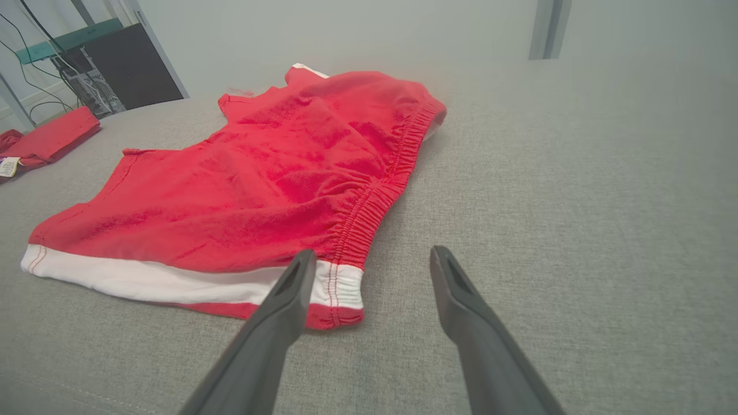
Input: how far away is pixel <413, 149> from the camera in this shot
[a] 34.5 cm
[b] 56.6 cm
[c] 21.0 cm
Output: [c] 21.0 cm
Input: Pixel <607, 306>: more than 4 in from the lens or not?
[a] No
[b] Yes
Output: [b] Yes
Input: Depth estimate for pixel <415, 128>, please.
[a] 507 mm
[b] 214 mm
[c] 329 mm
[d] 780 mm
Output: [b] 214 mm
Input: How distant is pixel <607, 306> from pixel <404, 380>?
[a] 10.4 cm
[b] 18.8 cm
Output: [a] 10.4 cm
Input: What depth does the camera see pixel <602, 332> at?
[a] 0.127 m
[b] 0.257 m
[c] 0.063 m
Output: [a] 0.127 m
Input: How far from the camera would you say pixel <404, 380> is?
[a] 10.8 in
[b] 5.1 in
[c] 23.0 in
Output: [b] 5.1 in
